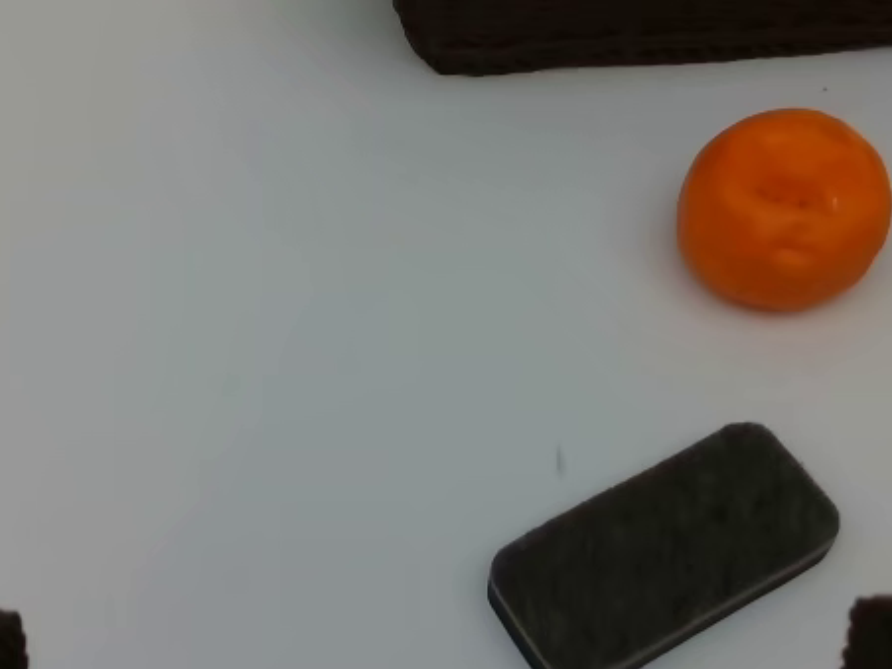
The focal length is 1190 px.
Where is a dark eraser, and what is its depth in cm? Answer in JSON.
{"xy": [679, 545], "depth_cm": 38.2}
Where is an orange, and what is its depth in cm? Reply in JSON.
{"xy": [786, 204], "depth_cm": 42.2}
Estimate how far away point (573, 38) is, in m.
0.505
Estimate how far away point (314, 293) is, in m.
0.458
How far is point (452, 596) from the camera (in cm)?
38.9
